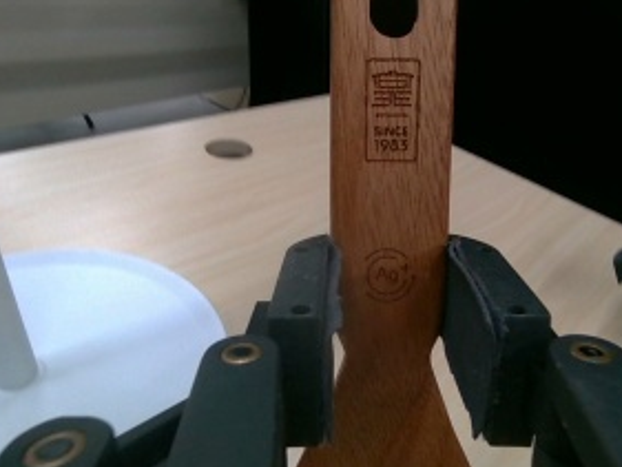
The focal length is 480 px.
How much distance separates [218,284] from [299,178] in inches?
7.04

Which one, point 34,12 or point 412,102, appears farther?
point 34,12

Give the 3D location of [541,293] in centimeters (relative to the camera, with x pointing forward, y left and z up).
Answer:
(37.2, -18.5, -4.8)

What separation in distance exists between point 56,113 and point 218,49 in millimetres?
630

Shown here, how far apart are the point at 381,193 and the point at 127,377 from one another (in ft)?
0.679

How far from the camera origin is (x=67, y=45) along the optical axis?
1.455m

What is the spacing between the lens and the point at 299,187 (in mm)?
470

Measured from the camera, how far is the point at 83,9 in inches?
56.80

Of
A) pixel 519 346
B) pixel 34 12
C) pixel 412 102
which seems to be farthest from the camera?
pixel 34 12

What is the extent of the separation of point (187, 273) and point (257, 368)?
0.952 feet

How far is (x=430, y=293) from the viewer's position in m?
0.102

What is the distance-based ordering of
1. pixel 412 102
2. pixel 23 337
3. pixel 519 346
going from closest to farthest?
pixel 519 346
pixel 412 102
pixel 23 337

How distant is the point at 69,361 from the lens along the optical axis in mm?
257

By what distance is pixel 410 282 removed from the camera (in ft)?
0.333

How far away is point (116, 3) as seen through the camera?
4.926ft

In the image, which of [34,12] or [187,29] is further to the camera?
[187,29]

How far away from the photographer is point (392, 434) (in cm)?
10.2

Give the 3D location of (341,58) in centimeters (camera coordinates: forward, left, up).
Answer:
(9.6, -0.6, 3.5)

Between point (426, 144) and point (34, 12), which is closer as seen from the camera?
point (426, 144)

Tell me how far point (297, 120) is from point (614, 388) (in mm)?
575

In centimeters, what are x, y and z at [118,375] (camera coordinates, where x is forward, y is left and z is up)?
(25.4, 10.0, -7.4)

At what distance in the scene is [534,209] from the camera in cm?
49.7
